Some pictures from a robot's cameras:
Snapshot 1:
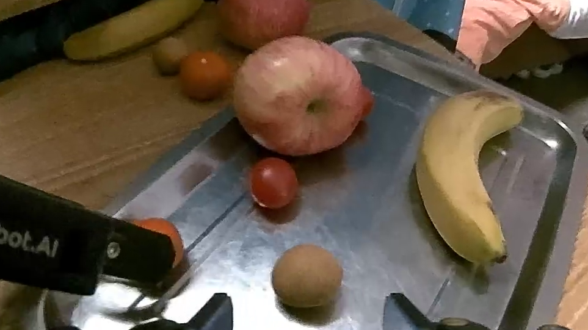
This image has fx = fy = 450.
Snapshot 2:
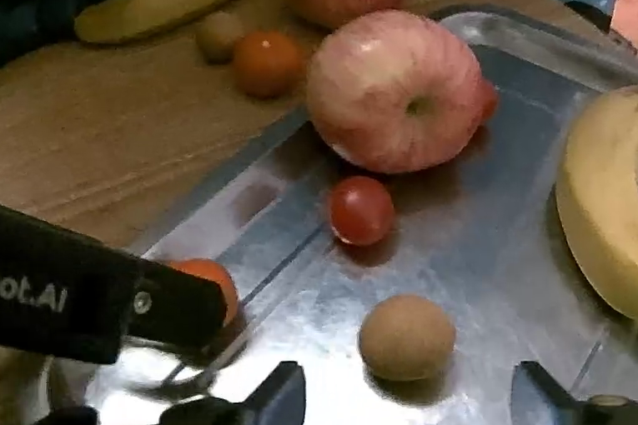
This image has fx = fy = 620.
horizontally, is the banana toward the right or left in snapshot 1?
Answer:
right
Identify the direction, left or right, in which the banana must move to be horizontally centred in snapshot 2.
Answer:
left
